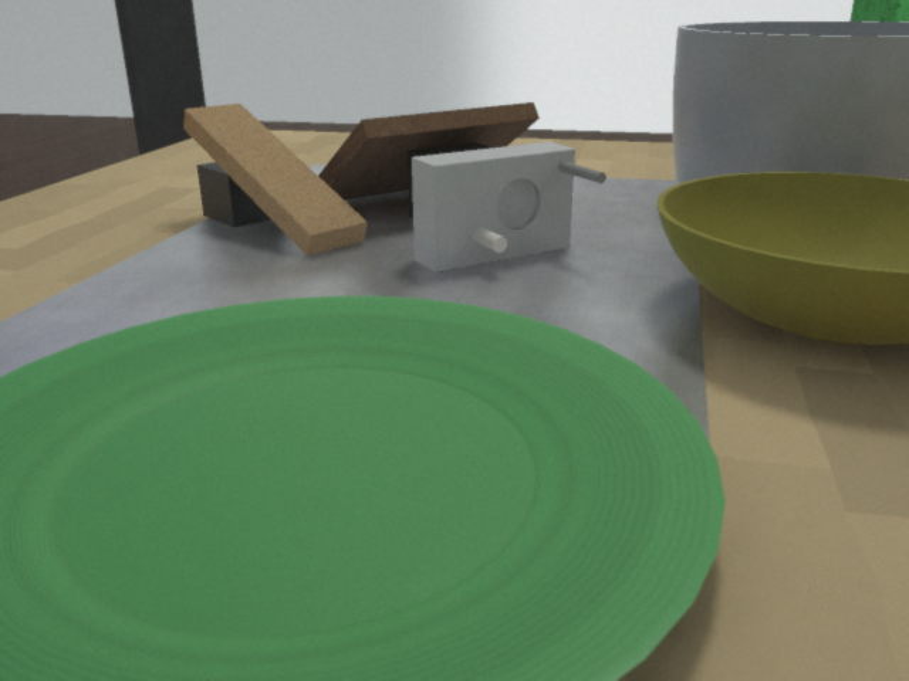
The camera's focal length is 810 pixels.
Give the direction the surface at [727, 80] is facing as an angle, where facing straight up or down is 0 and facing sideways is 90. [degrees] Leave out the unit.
88
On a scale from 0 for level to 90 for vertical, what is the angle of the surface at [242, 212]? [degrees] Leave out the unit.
90
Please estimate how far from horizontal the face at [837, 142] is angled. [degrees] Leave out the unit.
85
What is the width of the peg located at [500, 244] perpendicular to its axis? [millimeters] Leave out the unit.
9
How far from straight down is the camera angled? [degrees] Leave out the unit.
66
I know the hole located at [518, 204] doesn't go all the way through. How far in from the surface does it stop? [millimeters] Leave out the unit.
4
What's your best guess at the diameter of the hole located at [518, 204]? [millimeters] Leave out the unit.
30
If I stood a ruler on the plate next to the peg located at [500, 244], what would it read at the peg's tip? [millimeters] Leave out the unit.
22
